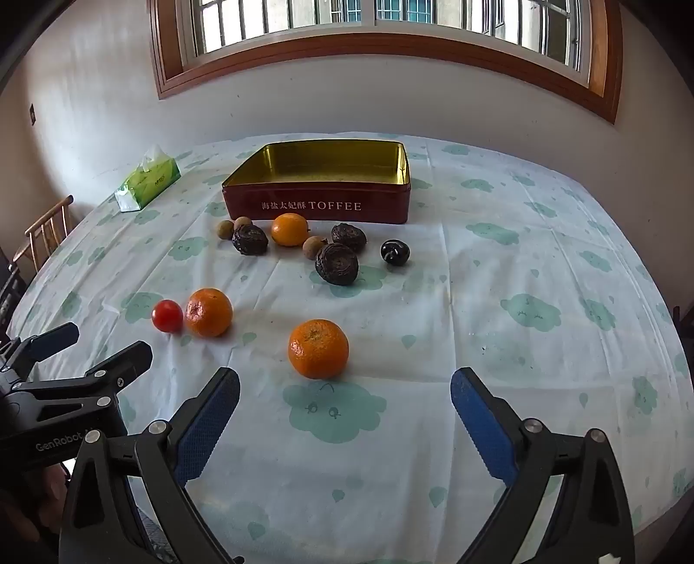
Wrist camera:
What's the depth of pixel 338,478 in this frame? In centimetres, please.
Approx. 13.7cm
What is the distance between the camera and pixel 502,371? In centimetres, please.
Approx. 17.7cm
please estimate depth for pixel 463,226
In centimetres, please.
Approx. 30.0cm
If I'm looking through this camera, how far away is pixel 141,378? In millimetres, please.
Approx. 177mm
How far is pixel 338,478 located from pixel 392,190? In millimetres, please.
Approx. 268mm
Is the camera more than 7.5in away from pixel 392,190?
Yes
